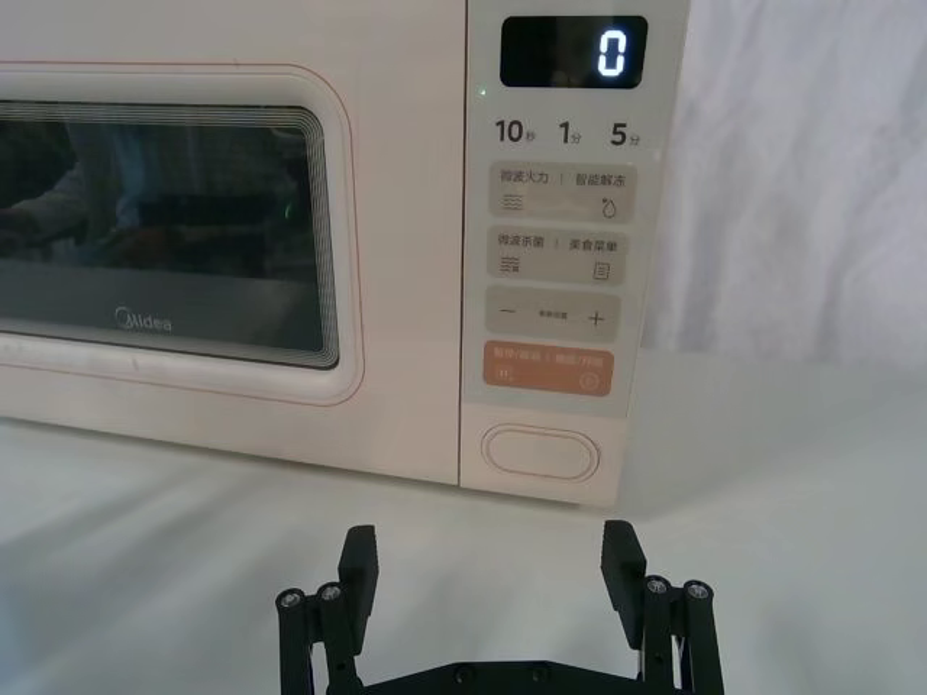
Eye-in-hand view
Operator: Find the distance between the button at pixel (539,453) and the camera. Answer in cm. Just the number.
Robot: 27.7
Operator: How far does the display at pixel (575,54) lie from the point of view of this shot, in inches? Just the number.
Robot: 8.1
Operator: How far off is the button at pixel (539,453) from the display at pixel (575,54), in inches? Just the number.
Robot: 6.8
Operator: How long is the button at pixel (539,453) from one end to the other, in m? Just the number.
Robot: 0.057
